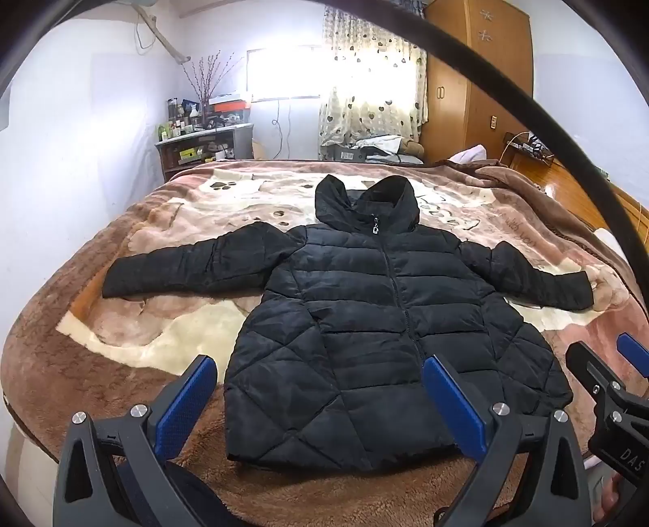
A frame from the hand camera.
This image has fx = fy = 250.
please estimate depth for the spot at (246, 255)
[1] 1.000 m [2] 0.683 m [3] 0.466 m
3
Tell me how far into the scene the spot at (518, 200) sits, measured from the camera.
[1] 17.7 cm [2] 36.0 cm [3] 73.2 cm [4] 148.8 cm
3
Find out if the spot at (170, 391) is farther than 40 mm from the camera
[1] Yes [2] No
1
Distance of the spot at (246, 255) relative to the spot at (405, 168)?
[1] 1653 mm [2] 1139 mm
2
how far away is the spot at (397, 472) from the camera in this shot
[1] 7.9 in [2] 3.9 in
1
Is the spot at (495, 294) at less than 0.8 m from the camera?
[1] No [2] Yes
2
